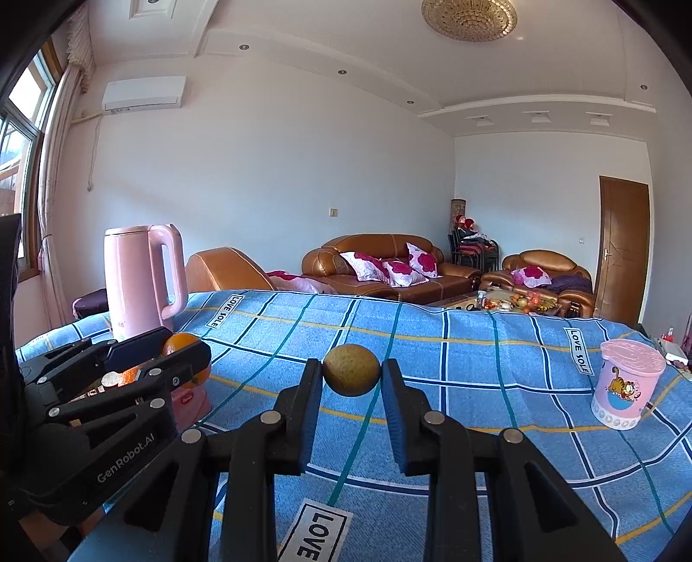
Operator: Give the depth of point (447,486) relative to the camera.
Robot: I'd say 4.9 cm.
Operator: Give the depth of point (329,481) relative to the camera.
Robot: I'd say 17.2 cm.
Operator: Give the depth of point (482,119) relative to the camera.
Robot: I'd say 294.9 cm.
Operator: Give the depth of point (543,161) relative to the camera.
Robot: I'd say 280.7 cm.
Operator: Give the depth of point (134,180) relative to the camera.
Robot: I'd say 151.4 cm.
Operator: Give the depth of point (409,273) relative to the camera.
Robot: I'd say 260.4 cm.
